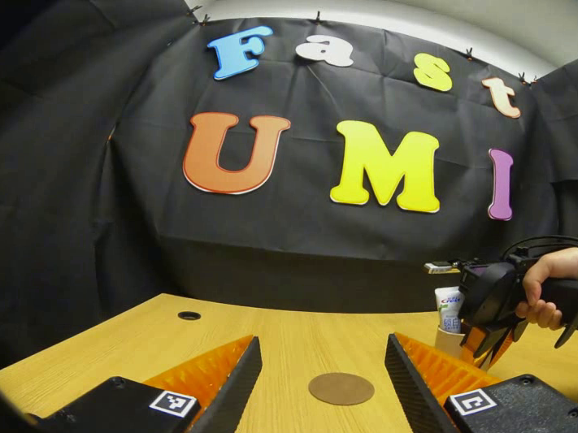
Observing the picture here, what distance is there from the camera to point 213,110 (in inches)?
27.92

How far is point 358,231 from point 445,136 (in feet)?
1.67

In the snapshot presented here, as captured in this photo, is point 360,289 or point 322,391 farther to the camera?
point 360,289

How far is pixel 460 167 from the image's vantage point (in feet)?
2.39

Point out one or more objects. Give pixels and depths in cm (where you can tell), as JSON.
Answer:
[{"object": "cup", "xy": [446, 339]}, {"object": "wooden desk", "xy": [265, 333], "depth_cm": 43.6}, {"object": "toothpaste tube", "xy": [449, 307]}, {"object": "round brown coaster", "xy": [341, 389], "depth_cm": 25.1}]

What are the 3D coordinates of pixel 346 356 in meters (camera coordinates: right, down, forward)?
(0.088, 0.261, 0.364)

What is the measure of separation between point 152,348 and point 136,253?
395 millimetres

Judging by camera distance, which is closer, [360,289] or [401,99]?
[360,289]

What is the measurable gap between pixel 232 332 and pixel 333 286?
1.053ft

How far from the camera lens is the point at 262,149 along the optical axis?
0.70 meters

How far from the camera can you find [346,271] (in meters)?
0.66

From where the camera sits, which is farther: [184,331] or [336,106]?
[336,106]

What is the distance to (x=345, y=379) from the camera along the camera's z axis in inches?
10.87

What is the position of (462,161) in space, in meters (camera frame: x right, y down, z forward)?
(0.586, -0.230, 0.732)

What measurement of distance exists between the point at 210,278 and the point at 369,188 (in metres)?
0.50

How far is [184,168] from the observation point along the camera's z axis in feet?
2.18

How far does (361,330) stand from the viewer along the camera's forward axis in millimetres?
501

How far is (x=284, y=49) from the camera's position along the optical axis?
780 millimetres
